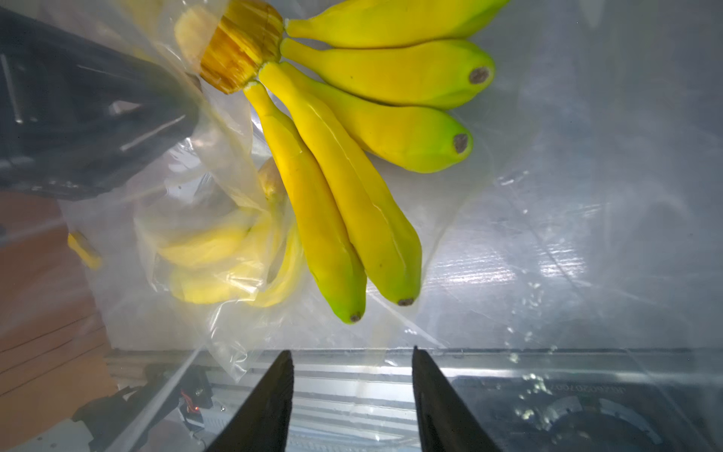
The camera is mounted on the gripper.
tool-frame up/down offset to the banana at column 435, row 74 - Up: 3.7 in.
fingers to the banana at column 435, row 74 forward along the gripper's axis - 3.5 in.
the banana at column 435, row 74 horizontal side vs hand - Right.
